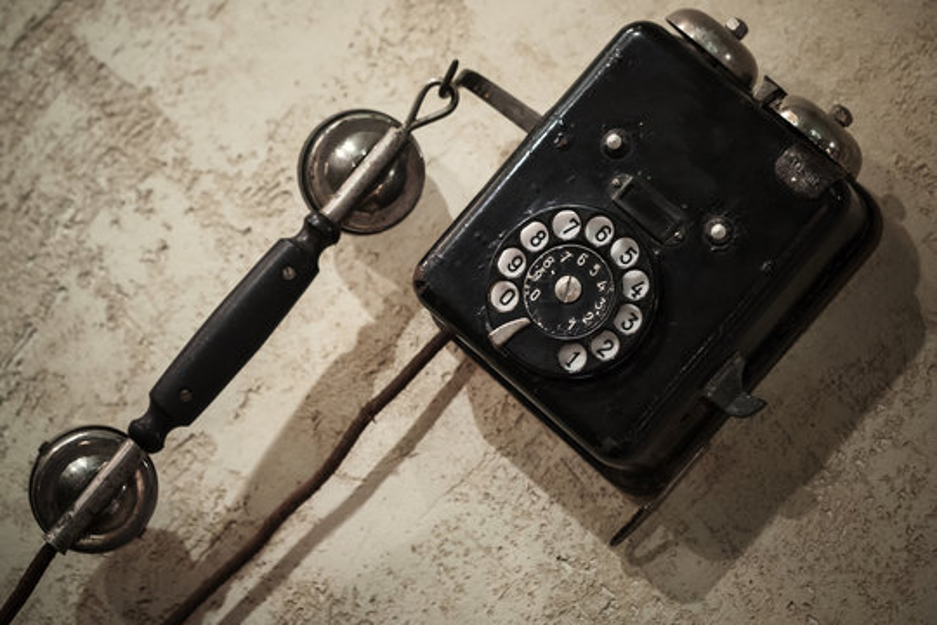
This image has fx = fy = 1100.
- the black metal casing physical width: 15 centimeters
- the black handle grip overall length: 13 centimeters
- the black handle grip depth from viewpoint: 50 centimeters
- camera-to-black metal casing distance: 48 centimeters
